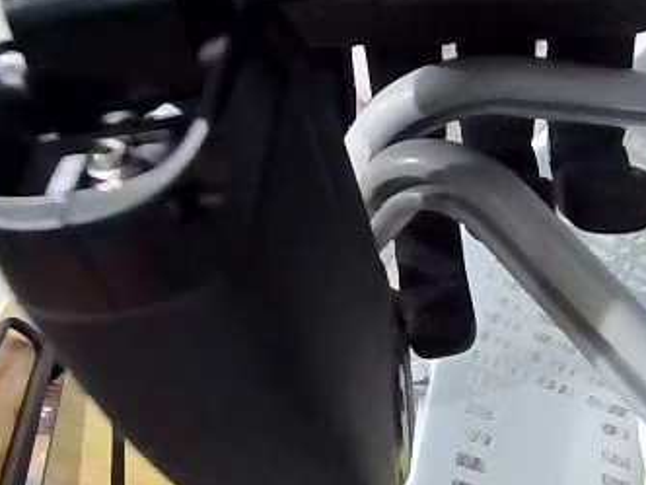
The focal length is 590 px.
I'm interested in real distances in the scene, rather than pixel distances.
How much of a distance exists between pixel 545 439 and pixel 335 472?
0.28 meters

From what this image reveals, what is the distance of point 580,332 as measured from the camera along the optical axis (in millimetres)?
89

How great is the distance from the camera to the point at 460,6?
0.196ft

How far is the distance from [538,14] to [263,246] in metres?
0.04

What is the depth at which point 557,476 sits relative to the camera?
312 millimetres

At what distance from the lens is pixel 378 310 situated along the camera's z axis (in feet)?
0.27

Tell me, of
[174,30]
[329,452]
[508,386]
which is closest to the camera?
[174,30]

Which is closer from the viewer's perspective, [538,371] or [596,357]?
[596,357]

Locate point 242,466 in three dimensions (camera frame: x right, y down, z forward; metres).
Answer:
(-0.009, 0.027, 0.078)

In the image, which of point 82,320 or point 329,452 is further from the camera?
point 329,452

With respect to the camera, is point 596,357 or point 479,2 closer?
point 479,2

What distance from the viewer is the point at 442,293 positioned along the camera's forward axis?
12.0 cm

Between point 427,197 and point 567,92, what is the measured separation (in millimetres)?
29

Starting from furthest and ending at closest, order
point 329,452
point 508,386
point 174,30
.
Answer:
point 508,386
point 329,452
point 174,30

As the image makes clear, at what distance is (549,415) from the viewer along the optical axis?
1.069ft

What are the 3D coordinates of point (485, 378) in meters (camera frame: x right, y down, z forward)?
(0.091, 0.076, 0.329)

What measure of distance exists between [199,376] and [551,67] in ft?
0.22

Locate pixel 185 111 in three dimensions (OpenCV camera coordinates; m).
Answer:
(-0.013, -0.013, 0.058)

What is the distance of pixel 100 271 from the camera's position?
56mm

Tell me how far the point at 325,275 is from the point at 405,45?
0.03m

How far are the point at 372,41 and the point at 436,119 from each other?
24mm

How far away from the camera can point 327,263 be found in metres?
0.07

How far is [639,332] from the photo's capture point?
85 millimetres
